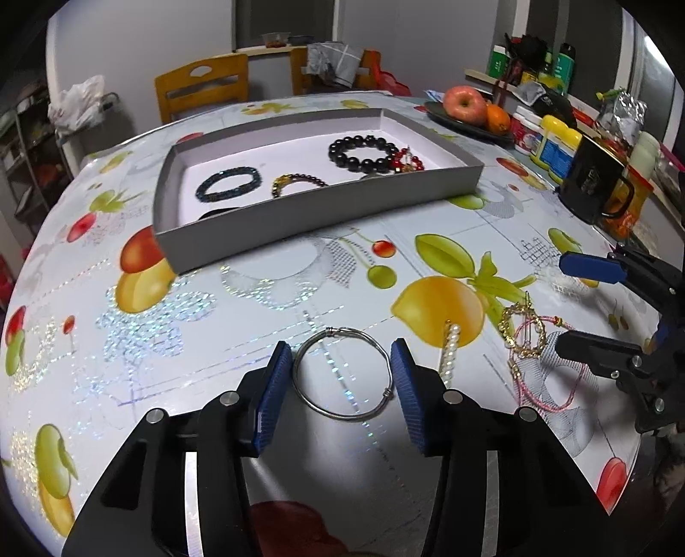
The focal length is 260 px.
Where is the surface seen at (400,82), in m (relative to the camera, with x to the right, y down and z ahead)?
(0.323, -1.128, 1.142)

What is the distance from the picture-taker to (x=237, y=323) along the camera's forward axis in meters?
0.139

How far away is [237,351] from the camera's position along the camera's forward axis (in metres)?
0.128

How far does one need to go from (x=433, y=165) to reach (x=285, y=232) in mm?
208

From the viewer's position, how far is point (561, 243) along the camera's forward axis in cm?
21.4

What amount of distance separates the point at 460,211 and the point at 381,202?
8.6 centimetres

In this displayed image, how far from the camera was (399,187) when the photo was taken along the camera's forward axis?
192 millimetres

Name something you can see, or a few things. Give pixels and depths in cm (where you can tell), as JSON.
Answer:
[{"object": "grey shallow tray", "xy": [326, 210], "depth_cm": 17.8}, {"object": "large black bead bracelet", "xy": [364, 152]}, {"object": "silver wire bangle", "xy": [343, 373]}, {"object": "gold-and-dark bracelet", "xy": [296, 182]}, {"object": "apple", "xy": [465, 103], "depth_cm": 36.1}, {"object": "dark bead bracelet", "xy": [229, 183]}]

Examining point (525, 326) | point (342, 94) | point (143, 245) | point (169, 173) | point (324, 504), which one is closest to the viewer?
point (324, 504)

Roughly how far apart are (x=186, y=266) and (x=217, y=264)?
2.2 centimetres

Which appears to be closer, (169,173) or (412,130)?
(169,173)

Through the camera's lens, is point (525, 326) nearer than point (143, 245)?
Yes

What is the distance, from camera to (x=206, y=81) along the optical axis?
75.4 centimetres

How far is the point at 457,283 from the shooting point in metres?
0.167

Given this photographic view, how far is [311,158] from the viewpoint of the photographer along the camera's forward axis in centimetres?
26.7

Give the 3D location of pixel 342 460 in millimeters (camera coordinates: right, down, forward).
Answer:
(0, 78, 98)

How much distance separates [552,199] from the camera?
0.932 feet

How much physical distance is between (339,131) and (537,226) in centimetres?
28.1
